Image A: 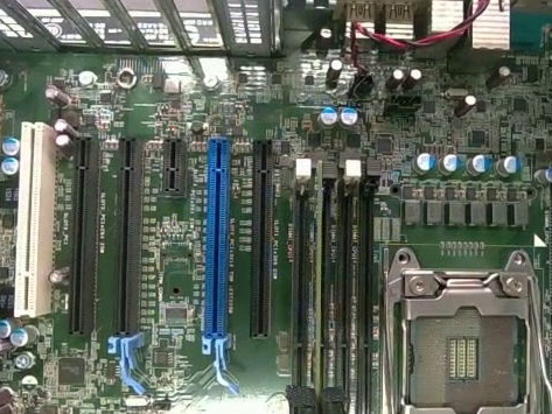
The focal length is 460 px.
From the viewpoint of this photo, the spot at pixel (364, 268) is 0.213 m away.
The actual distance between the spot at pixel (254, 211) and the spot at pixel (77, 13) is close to 0.110 m.
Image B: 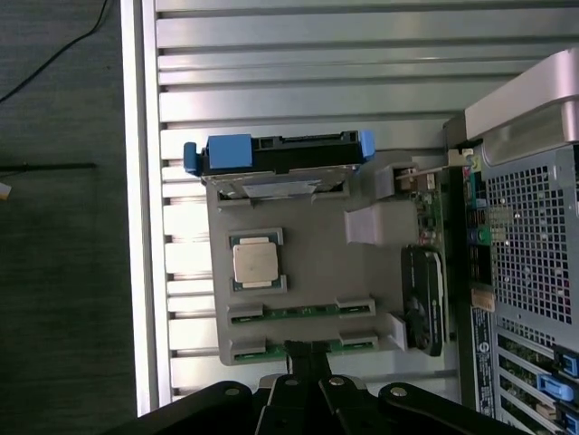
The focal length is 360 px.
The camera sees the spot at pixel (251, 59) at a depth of 0.382 m.
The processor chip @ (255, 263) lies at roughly 0.354 m from the camera.
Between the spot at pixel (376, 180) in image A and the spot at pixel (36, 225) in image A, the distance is 0.151 m.
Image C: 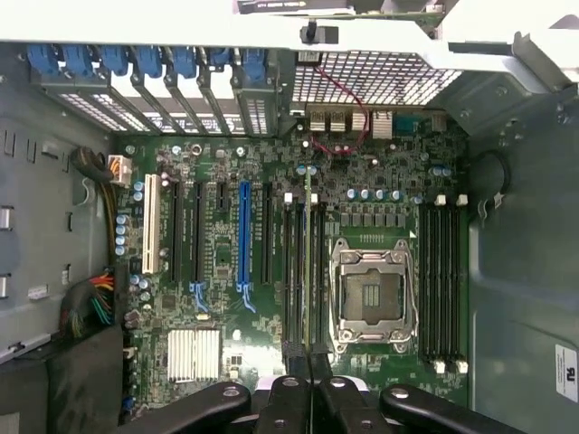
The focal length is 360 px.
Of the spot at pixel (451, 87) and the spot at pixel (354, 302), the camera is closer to the spot at pixel (451, 87).
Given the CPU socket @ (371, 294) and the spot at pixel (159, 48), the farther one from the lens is the CPU socket @ (371, 294).
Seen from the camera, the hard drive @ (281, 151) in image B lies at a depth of 0.223 m.
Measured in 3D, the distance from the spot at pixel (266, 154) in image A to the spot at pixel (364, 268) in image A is 0.070 m.
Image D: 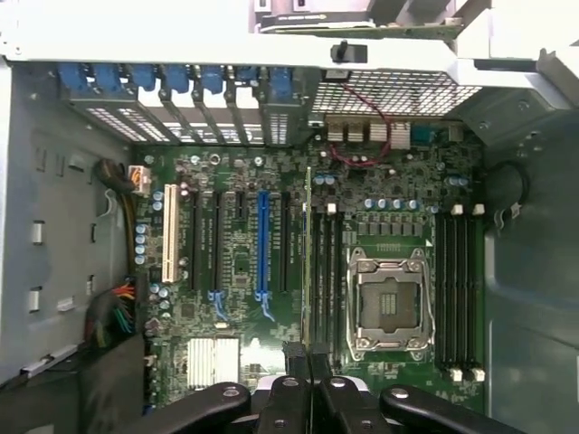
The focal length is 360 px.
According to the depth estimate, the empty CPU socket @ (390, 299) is 0.326 m from the camera.
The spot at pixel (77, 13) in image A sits 0.192 m from the camera.
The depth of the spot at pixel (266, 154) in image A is 0.212 m.
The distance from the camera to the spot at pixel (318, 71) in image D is 0.216 m.
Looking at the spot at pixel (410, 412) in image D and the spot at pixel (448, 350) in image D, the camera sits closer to the spot at pixel (410, 412) in image D.
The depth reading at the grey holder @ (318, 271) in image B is 0.368 m.
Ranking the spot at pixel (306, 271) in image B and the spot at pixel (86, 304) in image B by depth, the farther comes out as the spot at pixel (86, 304) in image B.
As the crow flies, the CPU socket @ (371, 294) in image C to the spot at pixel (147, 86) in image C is 0.244 m.
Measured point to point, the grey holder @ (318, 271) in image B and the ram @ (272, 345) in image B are 0.089 m apart.
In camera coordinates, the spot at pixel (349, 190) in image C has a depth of 0.320 m.
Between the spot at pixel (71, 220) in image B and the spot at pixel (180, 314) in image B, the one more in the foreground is the spot at pixel (180, 314) in image B.
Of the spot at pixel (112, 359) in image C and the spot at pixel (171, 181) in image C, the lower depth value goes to the spot at pixel (112, 359) in image C.
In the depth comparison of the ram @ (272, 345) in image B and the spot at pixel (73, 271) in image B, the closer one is the ram @ (272, 345) in image B.
